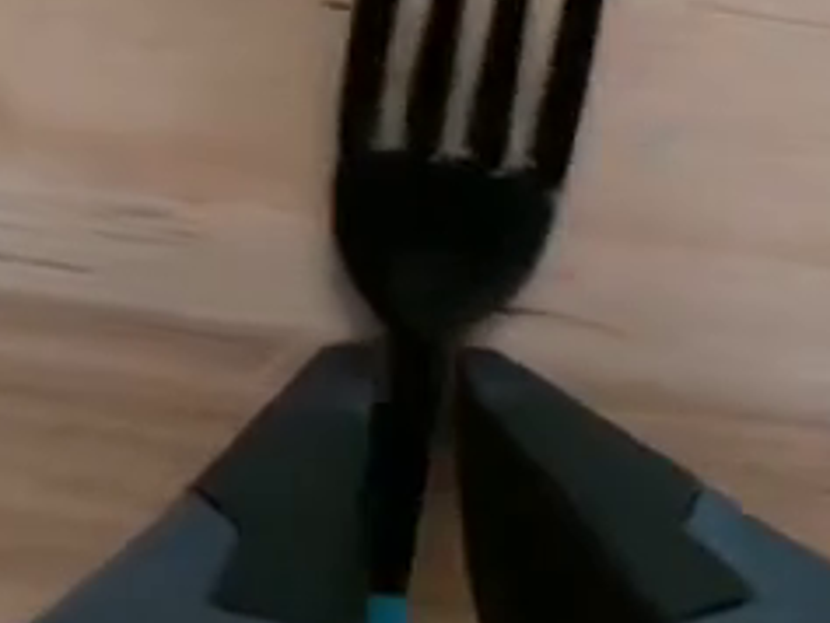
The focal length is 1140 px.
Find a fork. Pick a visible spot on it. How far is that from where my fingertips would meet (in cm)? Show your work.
Where the fingertips would meet: pixel (425, 386), depth ≈ 10.9 cm
Fork: pixel (446, 197), depth ≈ 10.2 cm
Forward = object depth - fingertip depth = 10.2 - 10.9 = -0.7 cm
Right of the fingertips ≈ 0.1 cm
Down from the fingertips ≈ -1.8 cm
Distance = sqrt(forward^2 + right^2 + down^2) = sqrt((-0.7)^2 + 0.1^2 + (-1.8)^2) = 1.9 cm
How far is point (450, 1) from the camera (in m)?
0.10
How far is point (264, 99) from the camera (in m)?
0.10
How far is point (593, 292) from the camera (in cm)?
10.4
